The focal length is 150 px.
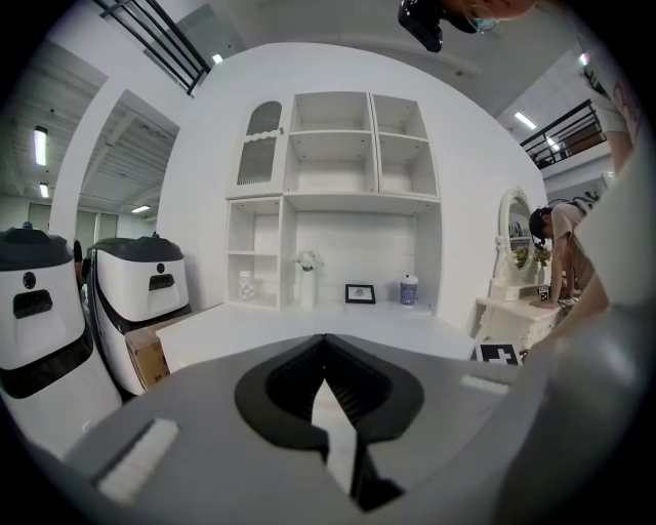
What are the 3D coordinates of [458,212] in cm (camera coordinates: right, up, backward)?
(84.3, 29.9, -77.1)

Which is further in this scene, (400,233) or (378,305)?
(400,233)

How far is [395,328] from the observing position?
495 millimetres

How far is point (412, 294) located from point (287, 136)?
0.939 m

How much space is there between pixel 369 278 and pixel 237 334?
68.2cm

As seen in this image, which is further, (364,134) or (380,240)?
(380,240)

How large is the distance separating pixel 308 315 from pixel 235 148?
886 millimetres

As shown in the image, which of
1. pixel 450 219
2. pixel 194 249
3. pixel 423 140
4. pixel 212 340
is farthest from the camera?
pixel 194 249

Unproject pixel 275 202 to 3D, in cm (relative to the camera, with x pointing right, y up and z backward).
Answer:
(-22.3, 26.2, -66.0)

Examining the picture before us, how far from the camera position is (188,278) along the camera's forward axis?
0.962m

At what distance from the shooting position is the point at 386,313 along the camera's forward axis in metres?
0.633

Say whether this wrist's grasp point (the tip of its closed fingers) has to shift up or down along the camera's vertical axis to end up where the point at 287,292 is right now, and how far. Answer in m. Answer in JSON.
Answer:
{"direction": "down", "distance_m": 0.103}

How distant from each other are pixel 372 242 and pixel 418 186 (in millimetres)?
402

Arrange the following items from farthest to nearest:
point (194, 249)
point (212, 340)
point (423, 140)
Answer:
point (194, 249) > point (423, 140) > point (212, 340)

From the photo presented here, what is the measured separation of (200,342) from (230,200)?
0.607 metres

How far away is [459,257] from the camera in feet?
2.567

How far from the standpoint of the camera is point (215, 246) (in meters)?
0.920

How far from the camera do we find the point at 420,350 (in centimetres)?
35.8

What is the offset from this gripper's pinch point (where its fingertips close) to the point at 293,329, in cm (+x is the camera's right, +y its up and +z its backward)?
(-11.2, -18.1, -38.0)

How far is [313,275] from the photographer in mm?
684

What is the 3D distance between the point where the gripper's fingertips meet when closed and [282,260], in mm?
570

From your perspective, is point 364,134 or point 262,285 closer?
point 364,134

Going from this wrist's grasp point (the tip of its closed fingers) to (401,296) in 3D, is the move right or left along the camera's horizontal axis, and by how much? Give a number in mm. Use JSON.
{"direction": "right", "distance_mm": 364}

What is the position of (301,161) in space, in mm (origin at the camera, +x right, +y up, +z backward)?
(-136, 595, -835)

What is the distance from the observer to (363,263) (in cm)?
83.9

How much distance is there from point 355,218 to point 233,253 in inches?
25.57

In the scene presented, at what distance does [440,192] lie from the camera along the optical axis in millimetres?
558
